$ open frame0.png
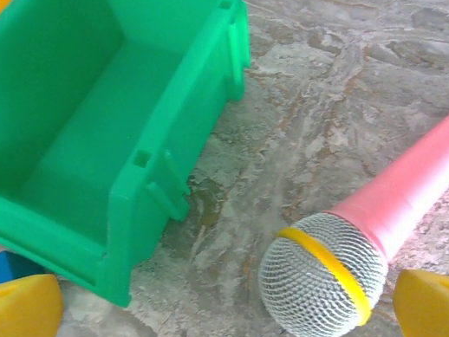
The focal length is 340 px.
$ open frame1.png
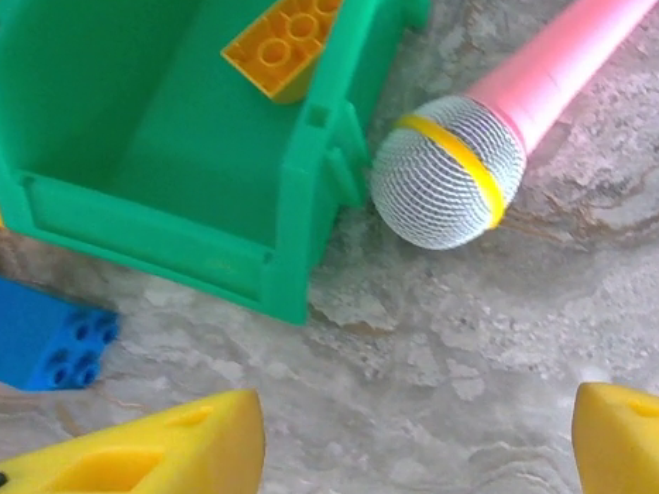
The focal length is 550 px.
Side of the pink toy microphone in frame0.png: right.
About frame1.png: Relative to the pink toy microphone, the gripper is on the left.
